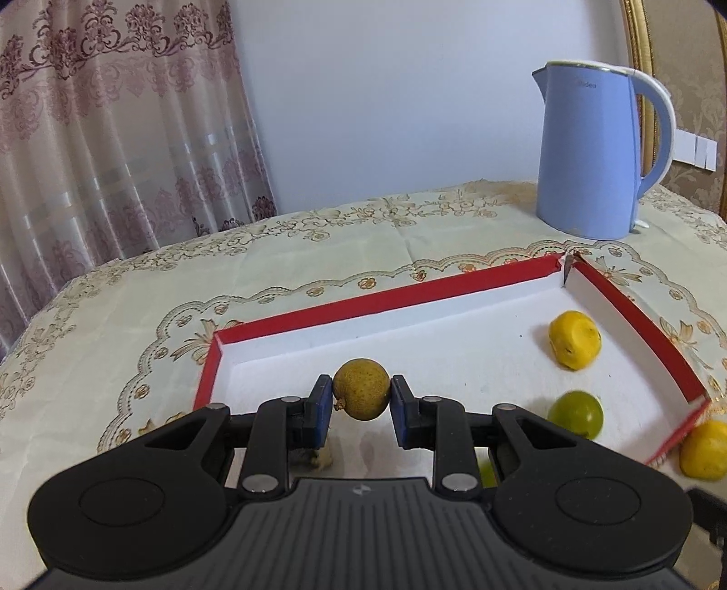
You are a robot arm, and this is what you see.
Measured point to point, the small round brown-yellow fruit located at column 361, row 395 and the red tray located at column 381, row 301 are 5.4in apart.
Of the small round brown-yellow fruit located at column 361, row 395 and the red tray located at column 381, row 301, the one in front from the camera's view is the small round brown-yellow fruit.
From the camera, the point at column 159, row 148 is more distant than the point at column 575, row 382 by 22.7in.
